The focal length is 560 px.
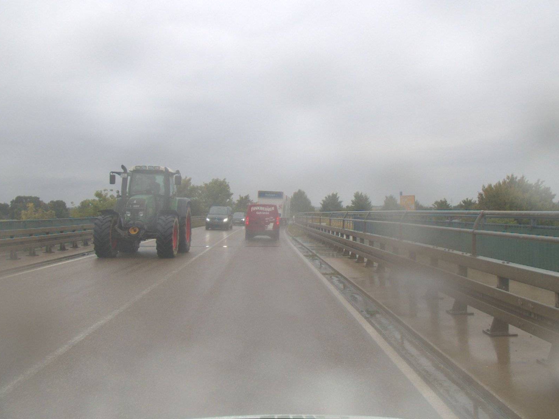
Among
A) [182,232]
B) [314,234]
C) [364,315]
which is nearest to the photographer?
[364,315]

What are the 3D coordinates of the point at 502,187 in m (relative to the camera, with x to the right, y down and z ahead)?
(26.26, -2.49, 66.76)

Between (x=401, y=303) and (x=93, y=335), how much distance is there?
4.62m

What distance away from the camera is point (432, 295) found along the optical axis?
30.3 feet

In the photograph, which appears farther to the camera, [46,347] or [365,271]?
[365,271]

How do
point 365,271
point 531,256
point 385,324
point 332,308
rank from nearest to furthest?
point 385,324 → point 332,308 → point 531,256 → point 365,271

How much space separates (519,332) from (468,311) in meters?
1.30

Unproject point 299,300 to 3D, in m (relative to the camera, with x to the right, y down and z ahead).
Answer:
(0.34, 1.43, 9.37)

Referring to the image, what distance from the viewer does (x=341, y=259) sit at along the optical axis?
642 inches

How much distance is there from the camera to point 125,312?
320 inches

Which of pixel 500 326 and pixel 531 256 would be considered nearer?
pixel 500 326

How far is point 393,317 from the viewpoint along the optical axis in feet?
26.3

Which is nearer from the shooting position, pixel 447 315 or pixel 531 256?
pixel 447 315

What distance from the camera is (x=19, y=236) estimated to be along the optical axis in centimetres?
1830

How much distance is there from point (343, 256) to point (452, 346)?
11478mm

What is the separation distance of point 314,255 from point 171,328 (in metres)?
12.8

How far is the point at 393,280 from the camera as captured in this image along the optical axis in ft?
38.8

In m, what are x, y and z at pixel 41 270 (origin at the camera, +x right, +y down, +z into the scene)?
(-5.69, 1.38, 13.42)

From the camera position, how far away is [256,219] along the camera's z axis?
29299 millimetres

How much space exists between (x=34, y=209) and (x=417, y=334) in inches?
1158

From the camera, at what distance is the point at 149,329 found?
6.97 m

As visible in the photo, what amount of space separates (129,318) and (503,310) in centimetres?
480

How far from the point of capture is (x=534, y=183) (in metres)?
72.9
